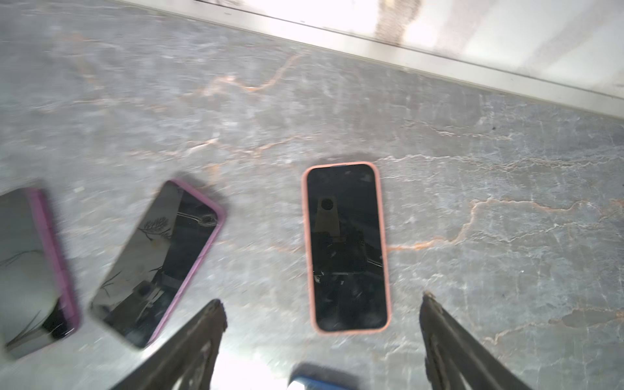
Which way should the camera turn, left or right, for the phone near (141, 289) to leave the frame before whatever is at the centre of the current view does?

right

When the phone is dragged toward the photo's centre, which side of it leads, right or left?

right

